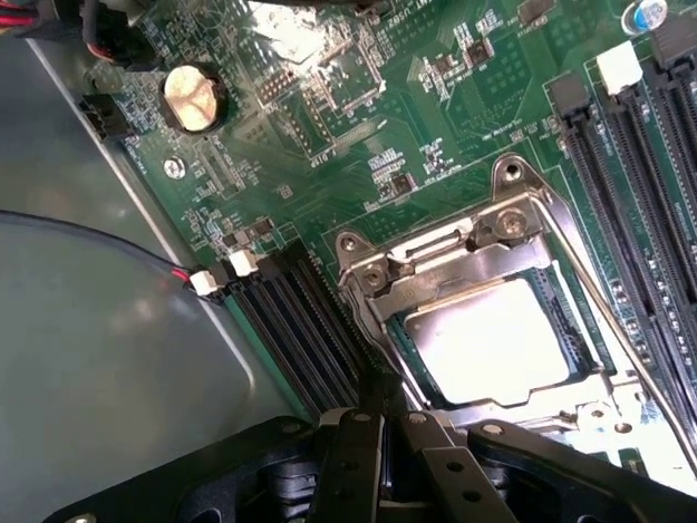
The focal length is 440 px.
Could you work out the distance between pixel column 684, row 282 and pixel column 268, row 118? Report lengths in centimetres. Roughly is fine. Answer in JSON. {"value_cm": 13}
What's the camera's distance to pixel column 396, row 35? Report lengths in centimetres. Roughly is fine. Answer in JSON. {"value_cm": 12}
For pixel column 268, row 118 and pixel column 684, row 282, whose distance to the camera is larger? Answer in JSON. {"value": "pixel column 268, row 118"}
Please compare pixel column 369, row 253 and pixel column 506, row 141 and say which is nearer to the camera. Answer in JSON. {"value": "pixel column 506, row 141"}
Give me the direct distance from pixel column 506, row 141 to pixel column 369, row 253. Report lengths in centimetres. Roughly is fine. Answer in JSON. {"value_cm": 5}
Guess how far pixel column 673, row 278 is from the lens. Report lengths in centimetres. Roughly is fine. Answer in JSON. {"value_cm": 12}
